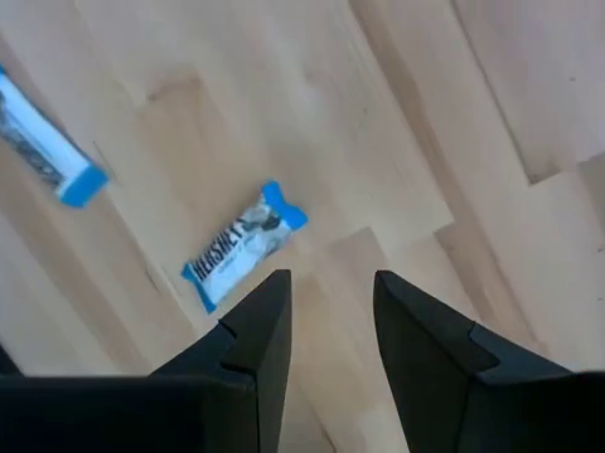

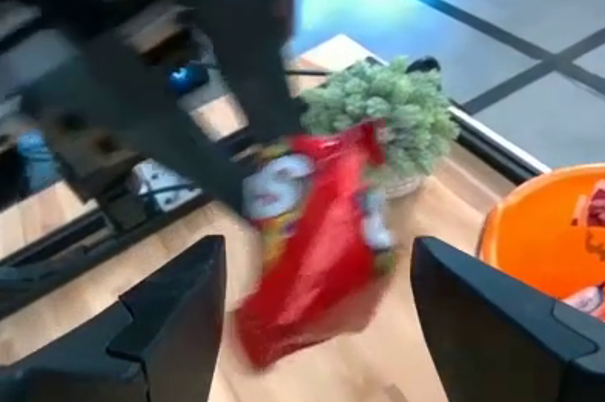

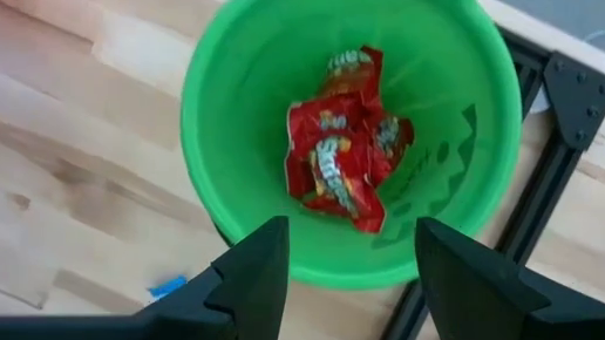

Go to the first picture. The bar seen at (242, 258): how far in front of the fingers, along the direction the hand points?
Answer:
123 mm
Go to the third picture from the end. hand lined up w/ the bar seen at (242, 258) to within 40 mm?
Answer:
Nope
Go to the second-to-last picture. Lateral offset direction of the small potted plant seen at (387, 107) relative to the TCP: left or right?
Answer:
Right
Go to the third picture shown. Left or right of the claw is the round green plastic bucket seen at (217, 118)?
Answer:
Left
